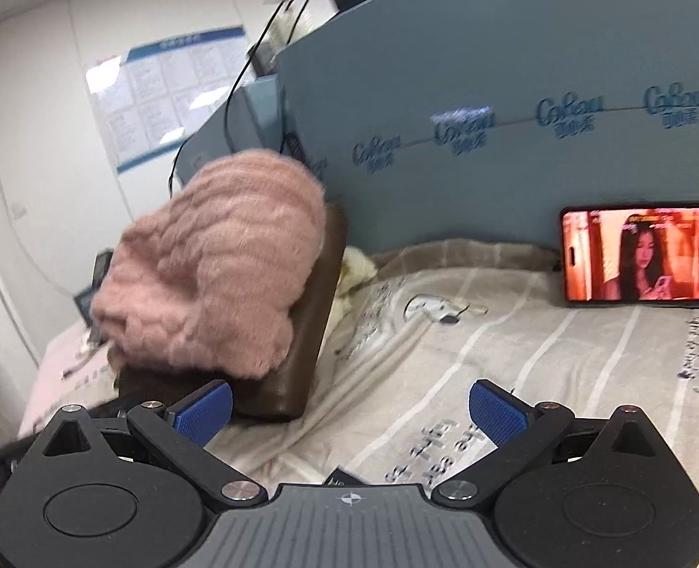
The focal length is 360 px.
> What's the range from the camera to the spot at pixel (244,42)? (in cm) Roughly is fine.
Roughly 215 cm.
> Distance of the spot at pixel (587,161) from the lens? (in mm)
Roughly 217 mm.
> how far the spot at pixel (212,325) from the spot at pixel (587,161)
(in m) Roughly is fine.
Roughly 0.27 m.
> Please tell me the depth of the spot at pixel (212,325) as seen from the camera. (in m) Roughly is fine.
Roughly 0.19 m.
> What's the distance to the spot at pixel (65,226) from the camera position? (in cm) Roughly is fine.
Roughly 156 cm.
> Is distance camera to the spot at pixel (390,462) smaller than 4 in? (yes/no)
No.
